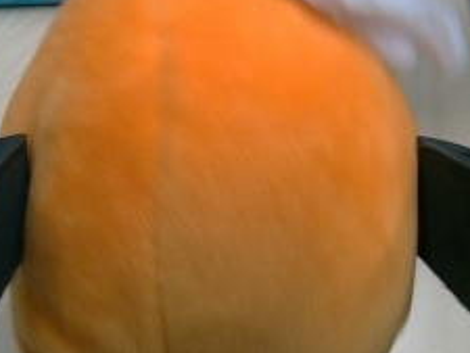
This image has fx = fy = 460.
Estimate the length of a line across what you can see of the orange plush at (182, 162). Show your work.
True size ≈ 7.3 cm
Edges: (32, 162), (414, 162)
Apparent size = 414 − 32 = 382 px
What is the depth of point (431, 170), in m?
0.088
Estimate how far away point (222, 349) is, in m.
0.072
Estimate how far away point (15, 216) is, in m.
0.081
